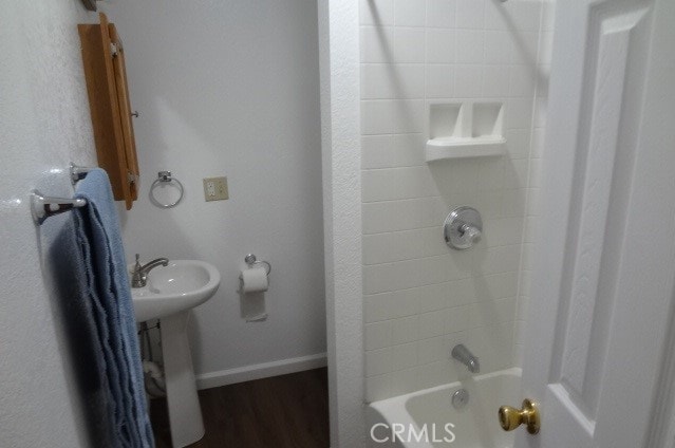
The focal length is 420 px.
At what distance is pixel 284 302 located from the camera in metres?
2.43

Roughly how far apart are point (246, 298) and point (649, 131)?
6.93ft

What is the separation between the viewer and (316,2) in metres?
2.10

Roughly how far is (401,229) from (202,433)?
143 cm

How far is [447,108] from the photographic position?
1.51m

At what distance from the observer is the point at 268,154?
218 centimetres

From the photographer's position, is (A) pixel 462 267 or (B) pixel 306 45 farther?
(B) pixel 306 45

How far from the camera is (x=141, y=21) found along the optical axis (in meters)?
1.88

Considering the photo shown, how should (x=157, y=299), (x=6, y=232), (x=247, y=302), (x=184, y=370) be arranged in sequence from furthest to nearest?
(x=247, y=302), (x=184, y=370), (x=157, y=299), (x=6, y=232)

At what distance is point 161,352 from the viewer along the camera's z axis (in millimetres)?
2258

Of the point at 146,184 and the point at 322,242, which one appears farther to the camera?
the point at 322,242

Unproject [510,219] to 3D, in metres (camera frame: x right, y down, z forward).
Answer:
(0.70, -0.02, 1.69)

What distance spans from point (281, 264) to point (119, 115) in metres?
1.20

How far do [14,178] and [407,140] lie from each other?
1.17m

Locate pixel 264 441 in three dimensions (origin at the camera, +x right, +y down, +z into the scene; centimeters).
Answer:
(-35, 104, 202)

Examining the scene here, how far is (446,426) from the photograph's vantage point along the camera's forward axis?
178 cm

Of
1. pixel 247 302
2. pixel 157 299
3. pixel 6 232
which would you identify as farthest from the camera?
pixel 247 302

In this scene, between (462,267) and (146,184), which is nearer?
(462,267)

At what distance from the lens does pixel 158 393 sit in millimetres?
2229

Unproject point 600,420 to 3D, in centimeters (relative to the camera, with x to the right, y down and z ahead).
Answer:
(38, 28, 60)

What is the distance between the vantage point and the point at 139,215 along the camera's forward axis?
206cm

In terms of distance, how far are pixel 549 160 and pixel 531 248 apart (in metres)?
1.11

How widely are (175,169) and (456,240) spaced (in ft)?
4.49
